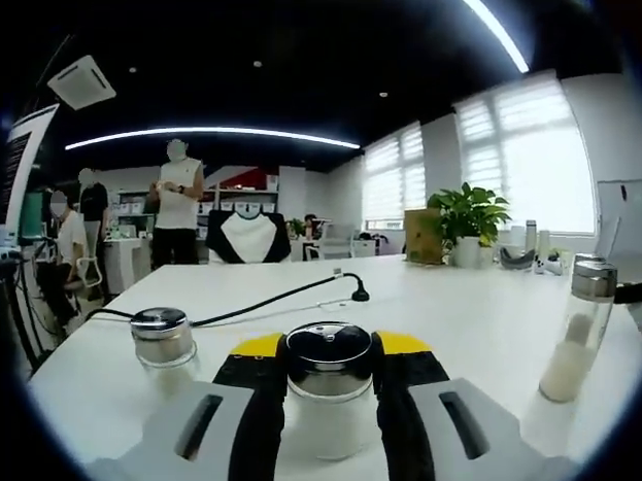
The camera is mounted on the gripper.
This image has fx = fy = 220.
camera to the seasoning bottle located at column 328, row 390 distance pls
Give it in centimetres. 8.7
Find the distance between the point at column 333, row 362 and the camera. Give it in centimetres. 8.1
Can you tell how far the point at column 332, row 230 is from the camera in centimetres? 262.9
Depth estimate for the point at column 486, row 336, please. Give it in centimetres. 21.4
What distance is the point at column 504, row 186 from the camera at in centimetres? 165.7
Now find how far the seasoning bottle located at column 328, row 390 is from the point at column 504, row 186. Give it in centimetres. 259.5
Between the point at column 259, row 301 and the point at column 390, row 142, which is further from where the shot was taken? point at column 390, row 142
